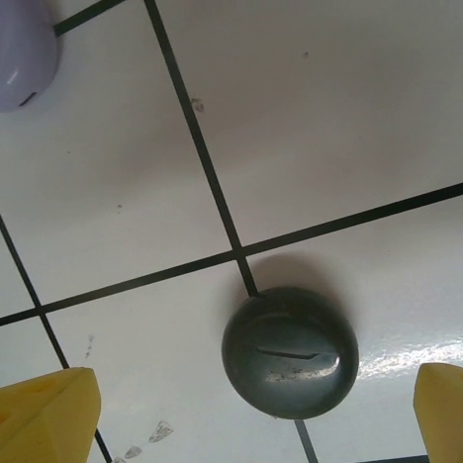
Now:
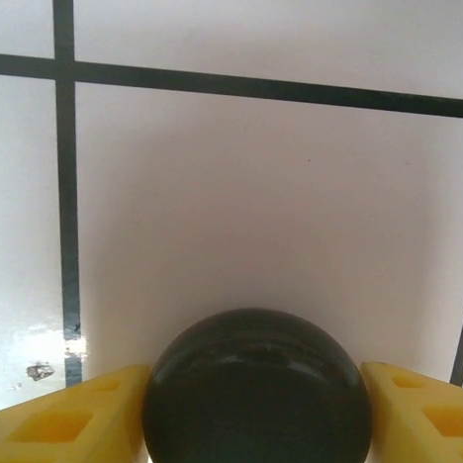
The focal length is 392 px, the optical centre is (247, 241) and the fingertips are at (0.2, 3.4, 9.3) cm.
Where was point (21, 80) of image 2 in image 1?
[221, 265]
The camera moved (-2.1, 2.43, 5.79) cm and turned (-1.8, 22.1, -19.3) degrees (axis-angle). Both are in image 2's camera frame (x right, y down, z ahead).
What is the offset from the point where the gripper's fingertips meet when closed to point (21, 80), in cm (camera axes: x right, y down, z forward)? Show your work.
Match in image 1: (221, 265)
Lens distortion: small
With the camera's turn undone = (221, 265) rotated by (1.8, -22.1, 19.3) degrees = (55, 216)
Shift in y = 216 − 80 = 136 px
Pixels from centre = 216 − 241 = -25 px
Depth = (focal length × move down − pixels from centre × move ahead) ÷ shift = (392 × 2.43 − (-25) × 5.79) ÷ 136 = (952.56 − (-144.75)) ÷ 136 = 1097.31 ÷ 136 = 8.1 cm
Right of the camera = (x − centre x) × depth ÷ focal length = (21 − 247) × 8.1 ÷ 392 = -4.7 cm
Down from the camera = (y − centre y) × depth ÷ focal length = (80 − 241) × 8.1 ÷ 392 = -3.3 cm
Offset = (right, down, depth) − fingertips = (-4.7, -3.3, 8.1) − (0.2, 3.4, 9.3) = (-4.9, -6.7, -1.2) cm
Between the fingers? no
